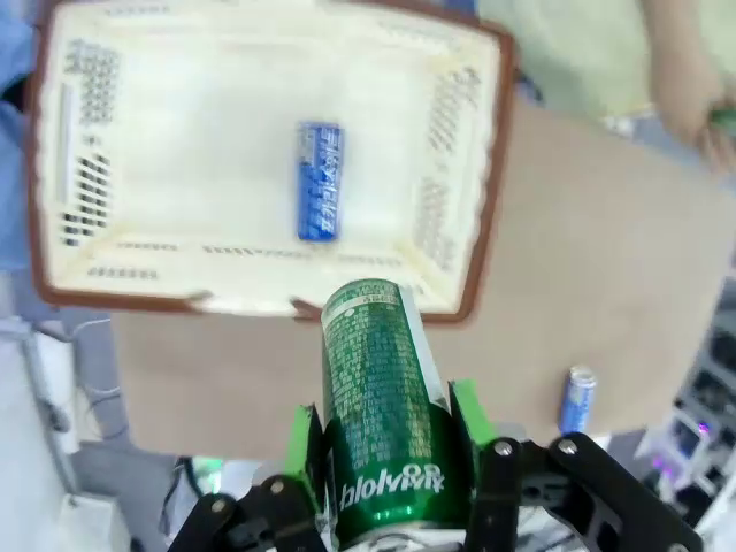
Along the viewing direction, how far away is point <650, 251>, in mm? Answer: 630 mm
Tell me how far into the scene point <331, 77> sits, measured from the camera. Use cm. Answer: 44.2 cm
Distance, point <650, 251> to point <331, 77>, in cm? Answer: 60.6 cm
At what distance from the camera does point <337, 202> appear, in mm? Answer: 499 mm
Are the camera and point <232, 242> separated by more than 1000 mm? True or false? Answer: false
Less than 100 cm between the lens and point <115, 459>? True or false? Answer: false
